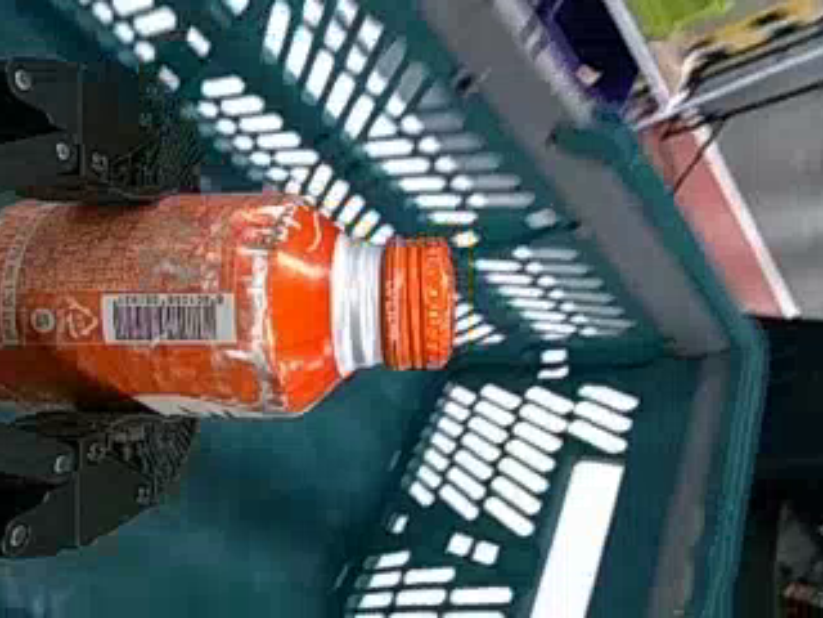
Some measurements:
Input: Please estimate how far the orange bottle seen at (109, 243) lies from the teal basket seen at (739, 426). Report lengths in centimeters. Number only.
Output: 29.3
Input: In the real world, how wide is the barcode seen at (171, 318)? Report lengths in centimeters. Number only.
Output: 1.3
Input: What's the camera's distance to the teal basket seen at (739, 426)? Report lengths in centimeters. Number only.
Output: 28.0
